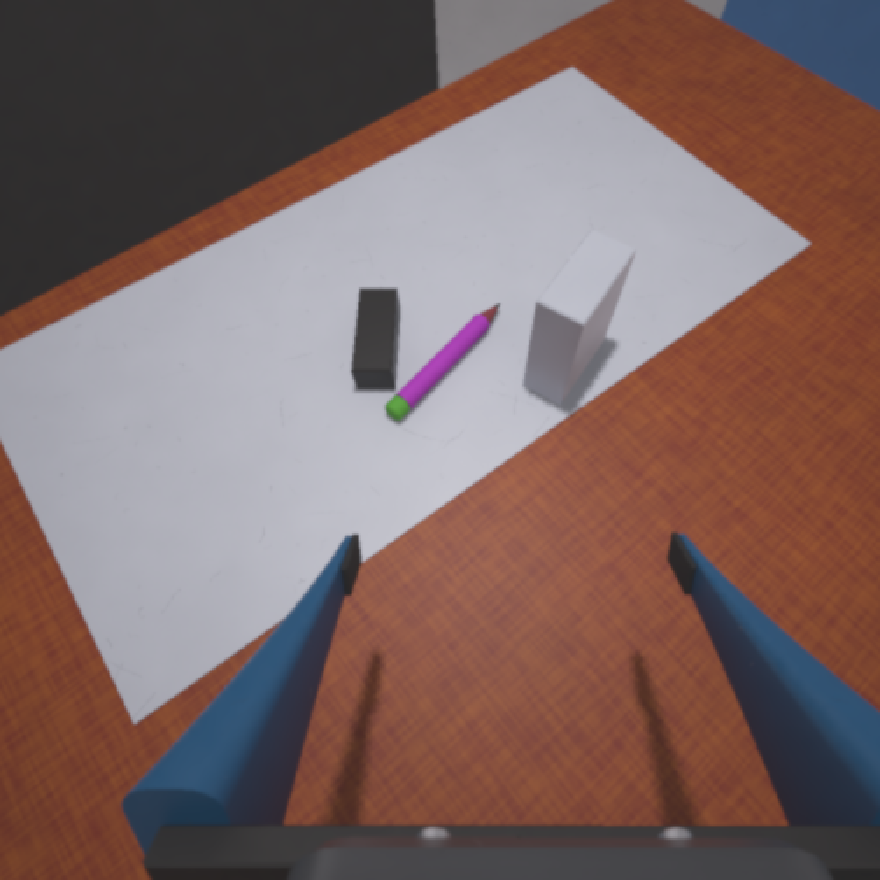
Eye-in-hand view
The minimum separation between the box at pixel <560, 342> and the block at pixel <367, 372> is 7 cm.
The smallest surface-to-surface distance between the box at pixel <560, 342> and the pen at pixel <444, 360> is 3 cm.
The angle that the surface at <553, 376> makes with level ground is 90 degrees.
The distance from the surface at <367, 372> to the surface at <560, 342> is 10 cm.
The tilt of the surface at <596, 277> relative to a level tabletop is 0 degrees.
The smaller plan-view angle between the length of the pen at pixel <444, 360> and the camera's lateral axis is 50 degrees.
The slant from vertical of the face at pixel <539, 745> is 90 degrees.
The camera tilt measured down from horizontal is 63 degrees.
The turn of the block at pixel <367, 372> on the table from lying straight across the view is 89 degrees.
